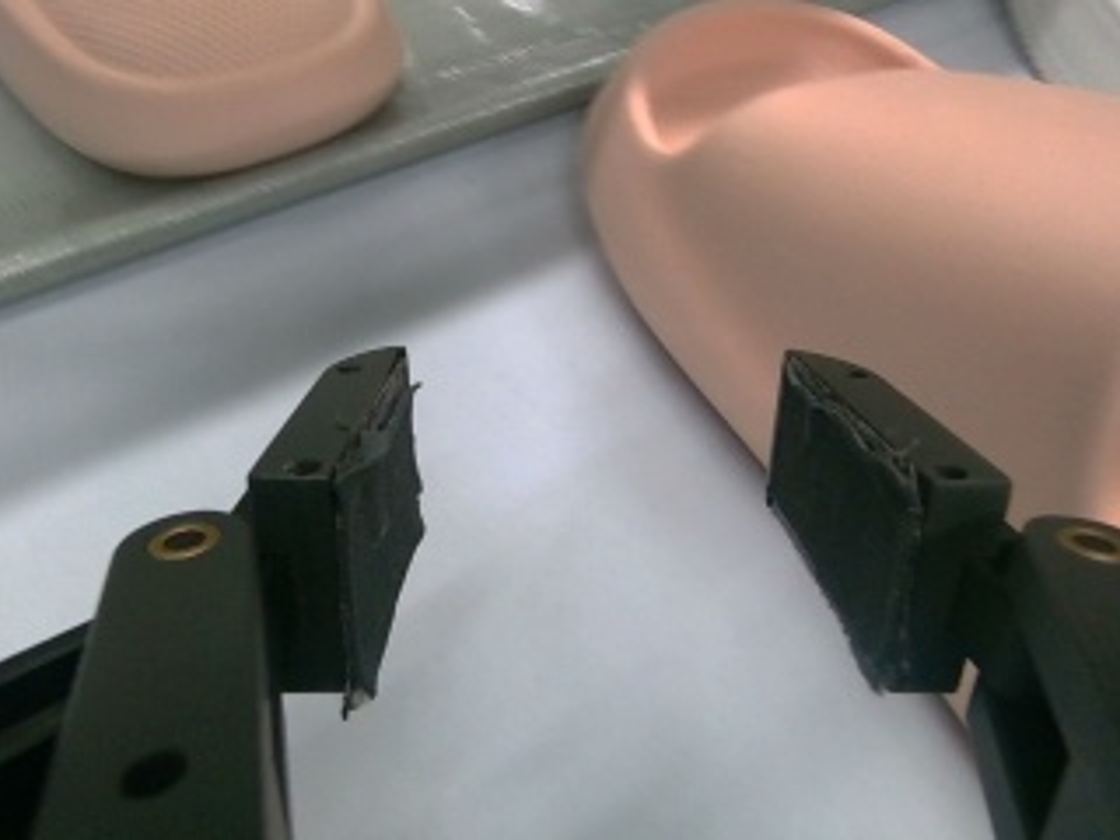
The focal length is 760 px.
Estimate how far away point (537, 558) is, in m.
0.151
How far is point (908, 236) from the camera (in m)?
0.118
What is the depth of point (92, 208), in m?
0.172
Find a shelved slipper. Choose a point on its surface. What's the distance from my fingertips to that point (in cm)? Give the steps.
Where the fingertips would meet: at (614, 434), depth ~ 11.2 cm
Shelved slipper: at (176, 85), depth ~ 15.7 cm
Ahead = object depth - fingertip depth = 15.7 - 11.2 = 4.5 cm
Right of the fingertips ~ -8.7 cm
Down from the fingertips ~ -7.2 cm
Distance = sqrt(ahead**2 + right**2 + down**2) = sqrt(4.5**2 + (-8.7)**2 + (-7.2)**2) = 12.2 cm
